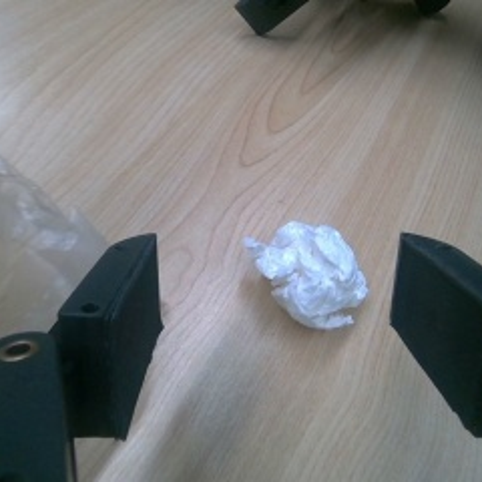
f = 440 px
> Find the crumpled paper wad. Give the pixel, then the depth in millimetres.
x=310, y=272, 143 mm
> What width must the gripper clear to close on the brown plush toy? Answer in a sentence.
There isn't a brown plush toy in this view.
